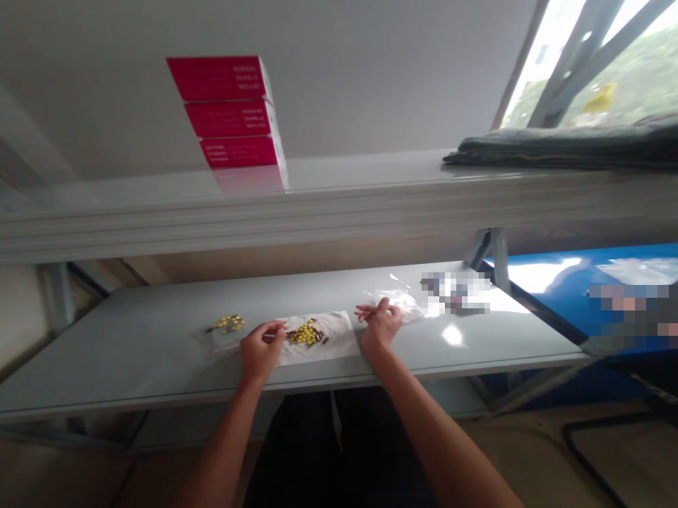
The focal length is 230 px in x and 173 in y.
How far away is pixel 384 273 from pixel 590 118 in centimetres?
52.2

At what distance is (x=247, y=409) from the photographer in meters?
0.333

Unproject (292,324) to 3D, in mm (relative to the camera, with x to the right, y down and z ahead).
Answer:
(-108, 217, 510)

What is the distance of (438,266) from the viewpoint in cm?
72.4

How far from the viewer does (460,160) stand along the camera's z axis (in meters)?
0.218

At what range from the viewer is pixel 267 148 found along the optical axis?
335mm

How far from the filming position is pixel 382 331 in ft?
1.384

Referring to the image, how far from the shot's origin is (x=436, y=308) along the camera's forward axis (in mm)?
553

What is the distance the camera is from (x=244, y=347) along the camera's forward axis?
0.400 metres

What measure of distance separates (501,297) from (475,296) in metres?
0.061

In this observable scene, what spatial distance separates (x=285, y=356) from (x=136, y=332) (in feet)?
1.266

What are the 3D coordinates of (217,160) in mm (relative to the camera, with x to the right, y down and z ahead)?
(-185, -189, 337)

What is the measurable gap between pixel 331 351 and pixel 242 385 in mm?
170

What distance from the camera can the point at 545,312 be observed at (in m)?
0.531

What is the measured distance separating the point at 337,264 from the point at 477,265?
50.7 centimetres

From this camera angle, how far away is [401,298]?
0.580m

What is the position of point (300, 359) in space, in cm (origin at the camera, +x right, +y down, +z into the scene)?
(-7.6, 27.3, 43.1)
